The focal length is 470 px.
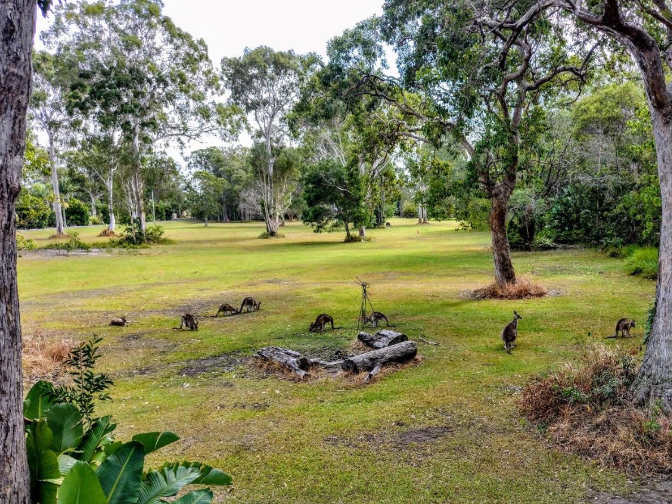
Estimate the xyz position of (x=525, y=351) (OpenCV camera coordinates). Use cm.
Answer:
(323, 170, 795)

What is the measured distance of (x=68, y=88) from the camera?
37155mm

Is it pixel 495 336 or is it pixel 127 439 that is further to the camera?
pixel 495 336

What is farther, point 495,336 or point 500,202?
point 500,202

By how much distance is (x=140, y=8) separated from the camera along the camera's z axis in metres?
33.8

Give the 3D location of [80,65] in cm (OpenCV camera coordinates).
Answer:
(-1860, -1355, 3388)

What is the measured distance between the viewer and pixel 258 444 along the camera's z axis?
5.08m

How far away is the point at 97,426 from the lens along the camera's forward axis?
3.04 metres

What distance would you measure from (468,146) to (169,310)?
942 cm

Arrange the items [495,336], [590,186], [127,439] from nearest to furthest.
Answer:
[127,439] < [495,336] < [590,186]

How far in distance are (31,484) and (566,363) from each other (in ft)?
18.6

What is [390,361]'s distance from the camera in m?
7.42

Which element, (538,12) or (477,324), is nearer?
(538,12)

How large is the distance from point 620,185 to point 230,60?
32.3 meters

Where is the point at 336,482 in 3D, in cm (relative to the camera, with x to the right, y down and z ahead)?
(1, 210, 425)

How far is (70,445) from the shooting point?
290 cm

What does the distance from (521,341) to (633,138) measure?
1961cm

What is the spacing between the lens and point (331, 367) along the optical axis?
7.48 m

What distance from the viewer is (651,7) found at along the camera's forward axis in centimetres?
1030

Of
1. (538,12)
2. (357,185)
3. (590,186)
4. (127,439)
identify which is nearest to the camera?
(127,439)

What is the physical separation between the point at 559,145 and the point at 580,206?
7.54 m

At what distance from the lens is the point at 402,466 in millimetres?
4509

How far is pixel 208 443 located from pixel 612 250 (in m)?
21.4
